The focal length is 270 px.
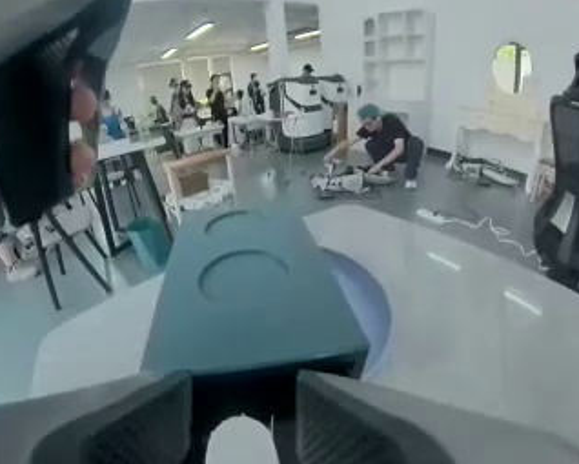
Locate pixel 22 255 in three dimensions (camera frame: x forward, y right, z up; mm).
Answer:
(1690, -2272, -189)

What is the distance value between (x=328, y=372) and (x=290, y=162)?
12.757ft

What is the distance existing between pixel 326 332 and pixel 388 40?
4.665 metres

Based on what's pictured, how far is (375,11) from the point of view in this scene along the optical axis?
136.27 inches

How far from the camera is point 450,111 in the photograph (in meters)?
3.359

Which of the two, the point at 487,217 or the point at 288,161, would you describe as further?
the point at 288,161

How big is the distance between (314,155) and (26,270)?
3828 millimetres

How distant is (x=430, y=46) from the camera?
10.378 feet

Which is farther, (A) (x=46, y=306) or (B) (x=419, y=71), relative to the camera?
(B) (x=419, y=71)

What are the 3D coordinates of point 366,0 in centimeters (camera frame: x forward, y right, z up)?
(349.1, 129.0, 352.2)

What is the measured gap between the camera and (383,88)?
393.1 cm

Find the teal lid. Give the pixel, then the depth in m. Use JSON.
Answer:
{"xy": [255, 292], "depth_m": 0.215}

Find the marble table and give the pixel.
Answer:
[525, 328]

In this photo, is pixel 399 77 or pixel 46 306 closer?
pixel 46 306

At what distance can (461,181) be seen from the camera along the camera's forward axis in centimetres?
285.8

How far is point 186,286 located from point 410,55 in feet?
14.614

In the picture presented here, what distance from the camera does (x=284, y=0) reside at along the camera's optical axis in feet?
12.892

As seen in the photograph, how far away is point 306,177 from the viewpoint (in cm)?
328.5

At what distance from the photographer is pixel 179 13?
145.78 inches
